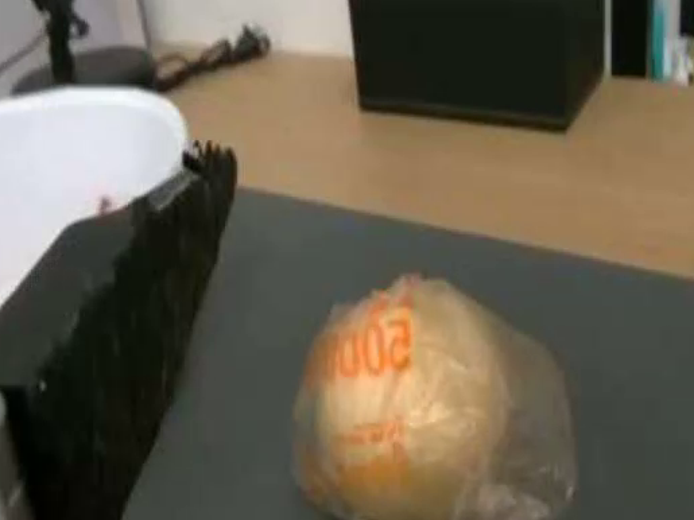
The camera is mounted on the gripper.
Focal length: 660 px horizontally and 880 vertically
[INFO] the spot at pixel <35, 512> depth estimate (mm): 80
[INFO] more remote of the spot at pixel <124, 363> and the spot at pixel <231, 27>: spot at pixel <231, 27>
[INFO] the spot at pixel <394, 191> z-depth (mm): 481
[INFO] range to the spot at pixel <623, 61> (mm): 701
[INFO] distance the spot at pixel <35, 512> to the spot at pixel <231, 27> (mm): 813
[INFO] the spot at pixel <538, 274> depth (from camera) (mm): 368
